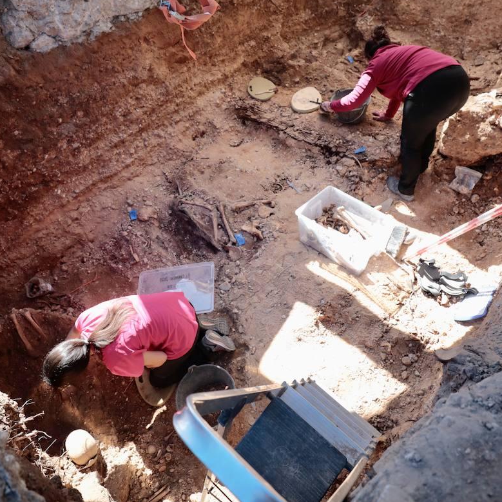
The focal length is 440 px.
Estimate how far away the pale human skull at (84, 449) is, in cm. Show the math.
Endpoints: (81, 429), (81, 465)
Real size: about 24.6 cm
Size in the image = 465 - 429 = 36 px
Distance from the camera = focal length * real size / size in the image = 440 * 24.6 / 36 = 300.7 cm
